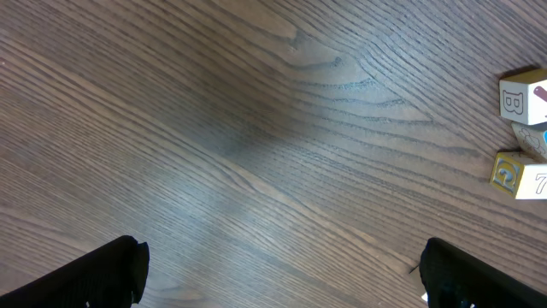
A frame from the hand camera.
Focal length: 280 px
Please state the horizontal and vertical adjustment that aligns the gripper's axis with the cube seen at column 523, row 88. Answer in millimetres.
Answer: 175 millimetres to the right, 29 millimetres up
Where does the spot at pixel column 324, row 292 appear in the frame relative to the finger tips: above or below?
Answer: below
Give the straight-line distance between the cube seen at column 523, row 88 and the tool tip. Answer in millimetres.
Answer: 215 millimetres
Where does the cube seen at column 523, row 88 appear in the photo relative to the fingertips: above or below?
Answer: above
